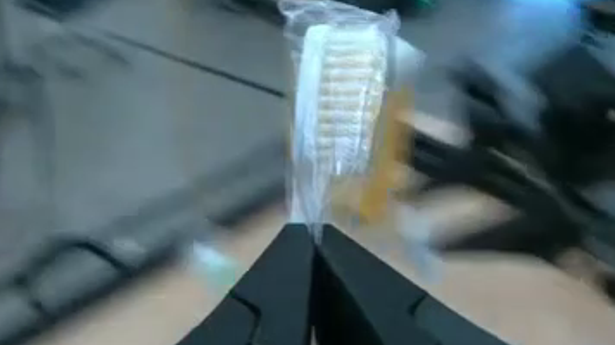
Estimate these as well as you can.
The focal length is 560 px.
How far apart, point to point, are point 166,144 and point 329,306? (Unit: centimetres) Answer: 270.7
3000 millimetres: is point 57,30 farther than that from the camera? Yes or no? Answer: yes
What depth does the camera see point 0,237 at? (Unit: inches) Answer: 77.0
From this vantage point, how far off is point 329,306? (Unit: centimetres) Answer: 9.0
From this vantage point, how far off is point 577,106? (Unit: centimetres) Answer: 31.6
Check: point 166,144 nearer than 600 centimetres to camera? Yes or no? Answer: yes
